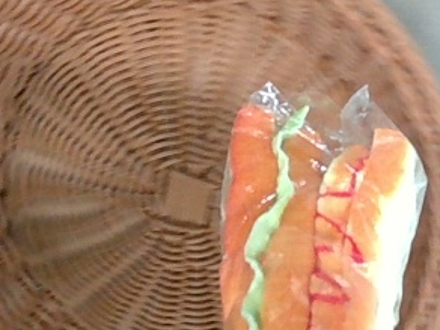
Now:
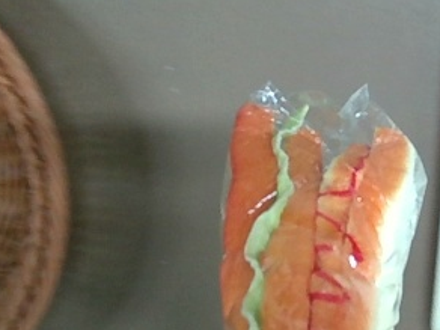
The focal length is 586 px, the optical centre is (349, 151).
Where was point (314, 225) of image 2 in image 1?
moved
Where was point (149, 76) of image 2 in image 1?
out of view
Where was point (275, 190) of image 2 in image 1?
moved
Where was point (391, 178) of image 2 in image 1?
moved
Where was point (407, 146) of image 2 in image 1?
moved
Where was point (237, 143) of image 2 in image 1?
moved
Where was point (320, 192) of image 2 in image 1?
moved
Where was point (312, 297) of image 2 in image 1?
moved
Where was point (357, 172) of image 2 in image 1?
moved
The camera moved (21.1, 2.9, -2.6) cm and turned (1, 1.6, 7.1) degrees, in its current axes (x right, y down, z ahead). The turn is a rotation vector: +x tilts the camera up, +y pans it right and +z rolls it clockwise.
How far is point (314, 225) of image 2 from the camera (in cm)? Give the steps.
In image 1: it moved, so can't triangulate
Estimated depth ≈ 11.9 cm
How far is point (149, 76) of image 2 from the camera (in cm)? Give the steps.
In image 1: out of view, so can't triangulate
Estimated depth ≈ 36.4 cm
